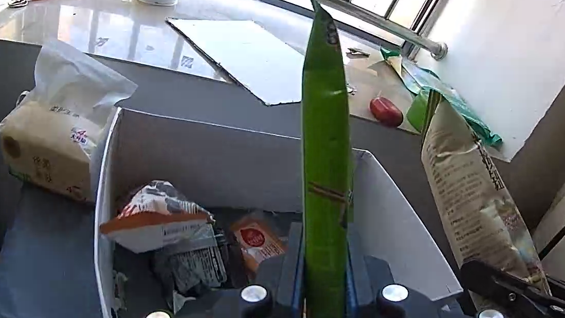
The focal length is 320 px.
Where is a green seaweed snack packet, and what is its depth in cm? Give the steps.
Location: (324, 106)
Edges: (304, 196), (349, 195)
Size in pixels = √((349 - 304)² + (196 - 195)²) = 45 px
Real size ≈ 1.4 cm
Depth = focal length · real size / size in pixels = 320 · 1.4 / 45 = 10.0 cm
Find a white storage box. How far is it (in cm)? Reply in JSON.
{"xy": [221, 166], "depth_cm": 31.9}
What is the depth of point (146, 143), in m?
0.271
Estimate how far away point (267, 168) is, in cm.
34.3
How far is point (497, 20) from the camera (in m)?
0.746
